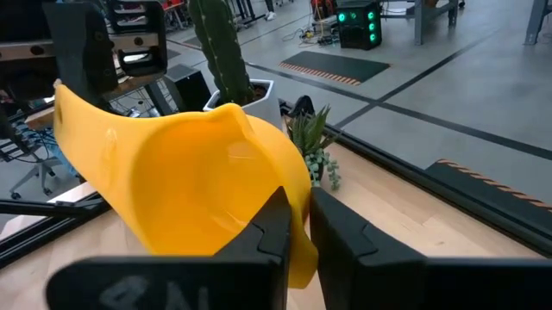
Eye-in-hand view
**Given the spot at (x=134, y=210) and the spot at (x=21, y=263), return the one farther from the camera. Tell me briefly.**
The spot at (x=21, y=263).

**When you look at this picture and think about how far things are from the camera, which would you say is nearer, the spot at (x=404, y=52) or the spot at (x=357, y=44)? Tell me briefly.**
the spot at (x=404, y=52)

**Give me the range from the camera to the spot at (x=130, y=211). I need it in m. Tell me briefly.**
About 0.11 m from the camera.

